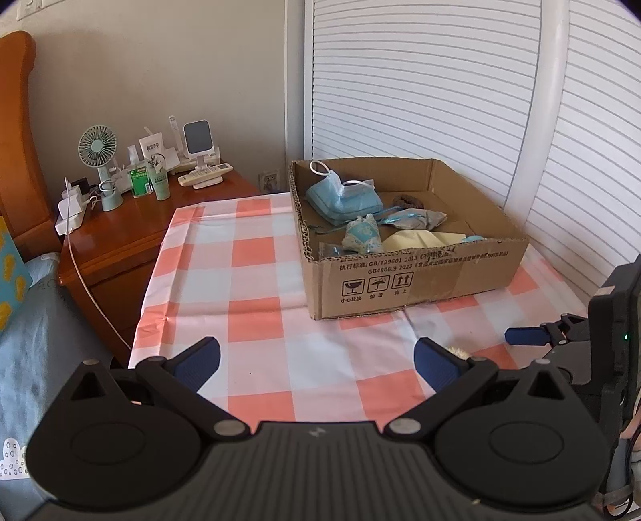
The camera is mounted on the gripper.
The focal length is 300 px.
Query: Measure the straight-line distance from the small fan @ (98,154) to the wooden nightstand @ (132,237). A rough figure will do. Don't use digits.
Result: Twenty-five centimetres.
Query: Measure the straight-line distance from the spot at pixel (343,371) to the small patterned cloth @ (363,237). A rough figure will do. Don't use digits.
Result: Fourteen centimetres.
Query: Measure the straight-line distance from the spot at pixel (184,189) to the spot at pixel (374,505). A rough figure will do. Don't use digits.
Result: Seventy-three centimetres.
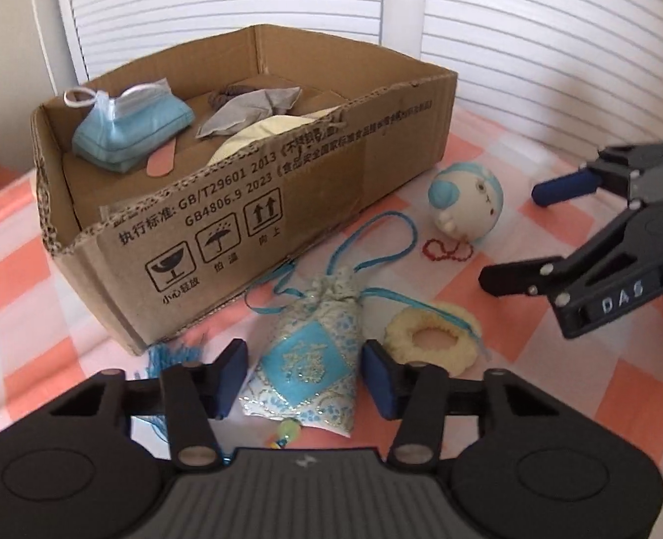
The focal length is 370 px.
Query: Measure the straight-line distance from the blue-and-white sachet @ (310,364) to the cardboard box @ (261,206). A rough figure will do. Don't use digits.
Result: Seven centimetres.
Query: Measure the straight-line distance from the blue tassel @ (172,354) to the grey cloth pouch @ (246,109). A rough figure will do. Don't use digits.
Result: Eighteen centimetres.
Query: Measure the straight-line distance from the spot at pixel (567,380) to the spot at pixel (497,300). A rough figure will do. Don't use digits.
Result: Six centimetres.
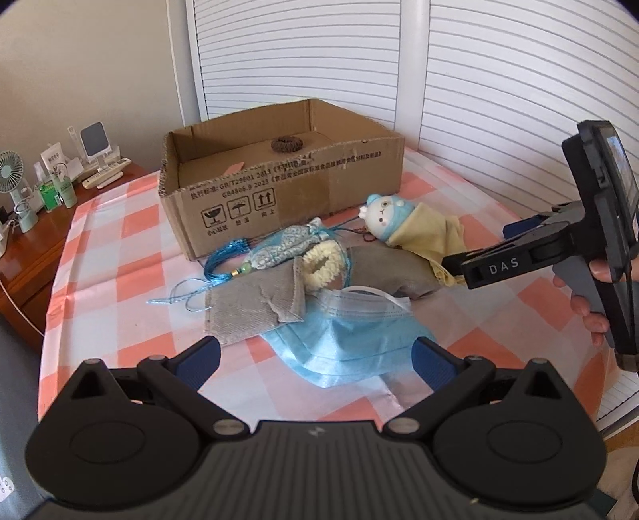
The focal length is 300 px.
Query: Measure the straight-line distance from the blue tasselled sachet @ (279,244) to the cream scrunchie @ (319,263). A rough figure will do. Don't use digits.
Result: Four centimetres.
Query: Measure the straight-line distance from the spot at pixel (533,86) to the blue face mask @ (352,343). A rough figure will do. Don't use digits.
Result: Forty-five centimetres.
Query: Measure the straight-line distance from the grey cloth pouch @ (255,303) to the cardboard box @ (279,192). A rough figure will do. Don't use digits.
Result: Eleven centimetres.
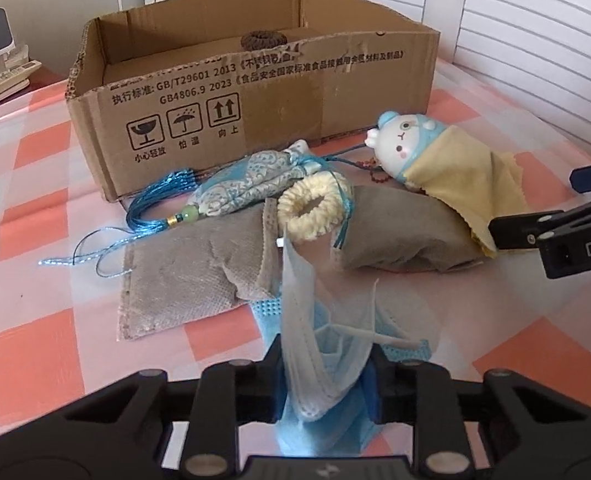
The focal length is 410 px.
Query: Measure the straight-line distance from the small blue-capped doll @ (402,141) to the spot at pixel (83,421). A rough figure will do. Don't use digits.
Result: Twenty-two centimetres.
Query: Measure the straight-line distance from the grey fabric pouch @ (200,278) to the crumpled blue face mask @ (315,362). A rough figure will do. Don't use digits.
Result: Eight centimetres.
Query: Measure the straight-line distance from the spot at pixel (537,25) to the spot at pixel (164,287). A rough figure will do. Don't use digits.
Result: Forty-five centimetres.
